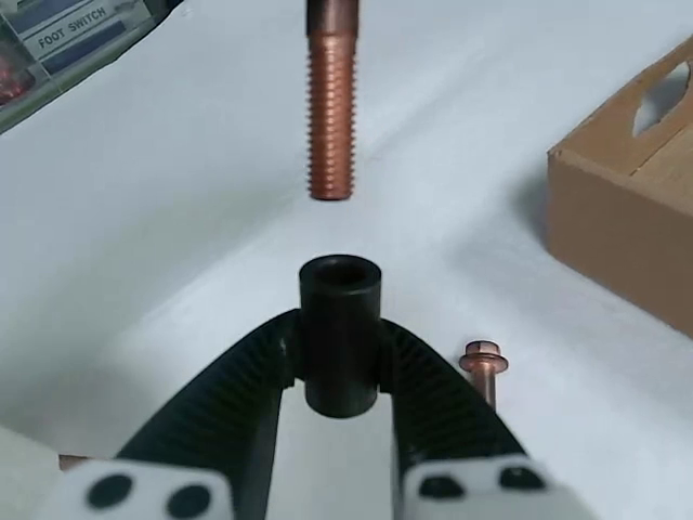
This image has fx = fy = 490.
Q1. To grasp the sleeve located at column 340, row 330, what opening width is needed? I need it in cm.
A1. 2.4 centimetres

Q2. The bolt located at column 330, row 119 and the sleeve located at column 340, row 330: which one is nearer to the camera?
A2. the bolt

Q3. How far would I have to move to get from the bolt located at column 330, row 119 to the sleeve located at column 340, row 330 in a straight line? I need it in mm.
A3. 53 millimetres

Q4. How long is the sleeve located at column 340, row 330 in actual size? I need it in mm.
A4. 44 millimetres

